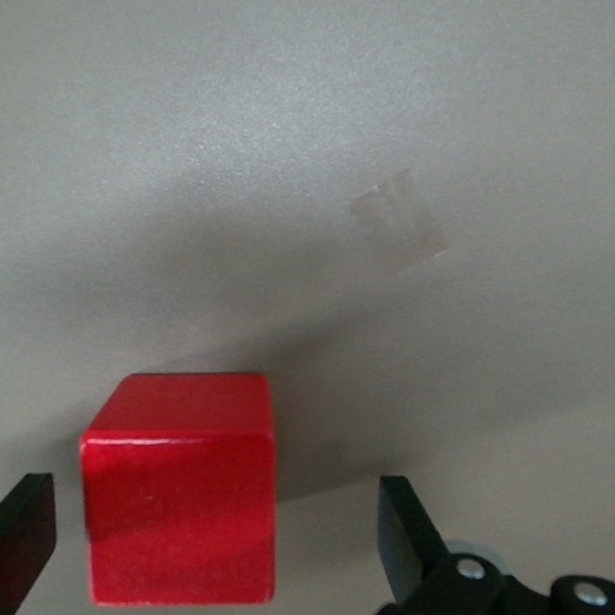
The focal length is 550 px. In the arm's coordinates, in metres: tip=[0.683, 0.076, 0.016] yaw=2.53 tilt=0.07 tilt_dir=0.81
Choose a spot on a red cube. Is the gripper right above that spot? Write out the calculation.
Red cube: pixel (178, 490)
Spot straight below the gripper: (218, 488)
Gap right in the picture ≈ -0.008 m
Gap up in the picture ≈ 0.011 m
Picture right, in the arm's axes = (cos(yaw), sin(yaw)) = (cos(2.53), sin(2.53)) = (-0.819, 0.574)
Picture up, in the arm's axes = (-sin(yaw), cos(yaw)) = (-0.574, -0.819)
Move = gap right * picture right + gap up * picture up = -0.008 * (-0.819, 0.574) + 0.011 * (-0.574, -0.819) = (0.000, -0.014) m
New position = tip + move = (0.683, 0.076) + (0.000, -0.014) = (0.683, 0.062) m
Distance to move = sqrt(0.000^2 + (-0.014)^2) = 0.014 m
Lined up (within 0.02 m)? 0.014 < 0.02, so yes
